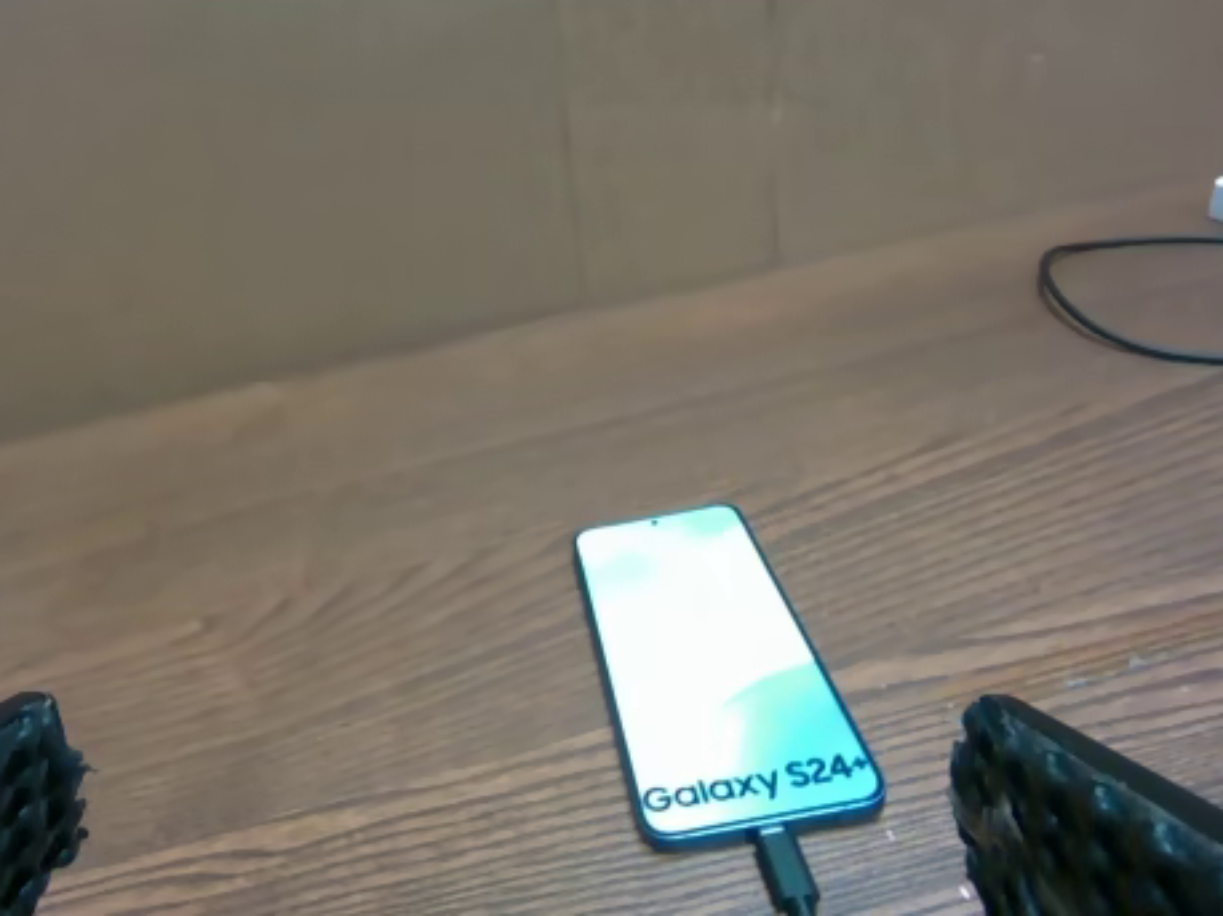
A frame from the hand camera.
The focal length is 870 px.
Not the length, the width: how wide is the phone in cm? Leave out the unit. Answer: 7.7
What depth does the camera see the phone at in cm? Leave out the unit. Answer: 27.8
